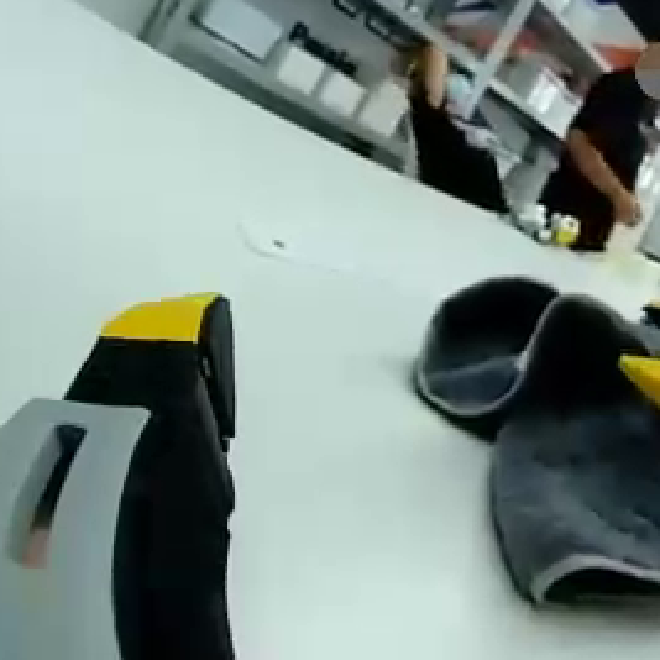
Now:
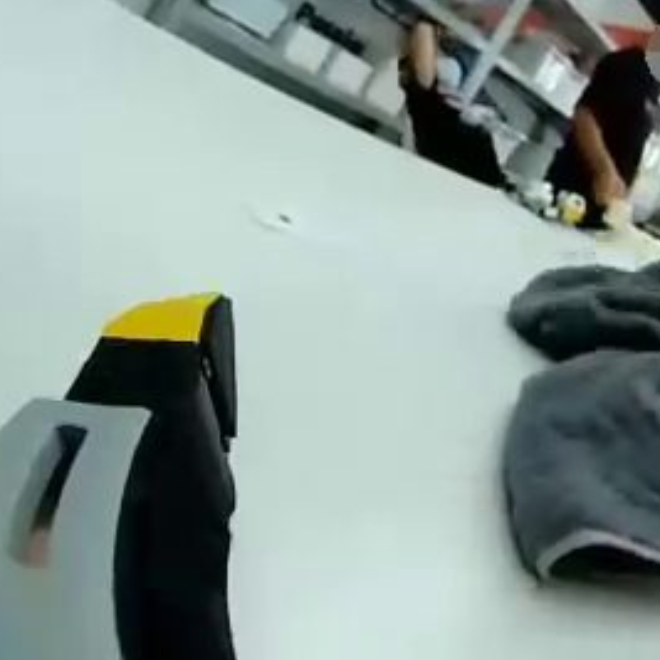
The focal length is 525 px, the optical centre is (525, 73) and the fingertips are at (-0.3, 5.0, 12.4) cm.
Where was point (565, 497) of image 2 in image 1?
[554, 524]
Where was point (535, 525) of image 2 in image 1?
[526, 548]
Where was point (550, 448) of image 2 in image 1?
[537, 478]
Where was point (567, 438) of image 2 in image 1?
[554, 467]
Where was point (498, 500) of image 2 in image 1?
[487, 525]
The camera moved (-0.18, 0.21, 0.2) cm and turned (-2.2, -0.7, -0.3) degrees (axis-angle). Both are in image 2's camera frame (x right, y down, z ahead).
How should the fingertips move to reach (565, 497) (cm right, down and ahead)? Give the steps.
Match in image 1: (554, 524)
Lens distortion: too large to triangulate
Depth by eye ~ 15.9 cm
Right of the camera ~ 1.6 cm
Down from the camera ~ 17.0 cm
Offset = (right, down, depth) - fingertips = (1.6, 17.0, 15.9) - (-0.3, 5.0, 12.4) = (1.9, 12.0, 3.5) cm
Between the fingers? no
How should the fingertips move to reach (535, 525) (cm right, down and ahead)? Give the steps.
Match in image 1: (526, 548)
Lens distortion: too large to triangulate
Depth by eye ~ 14.9 cm
Right of the camera ~ 0.4 cm
Down from the camera ~ 17.7 cm
Offset = (right, down, depth) - fingertips = (0.4, 17.7, 14.9) - (-0.3, 5.0, 12.4) = (0.7, 12.7, 2.5) cm
Between the fingers? no
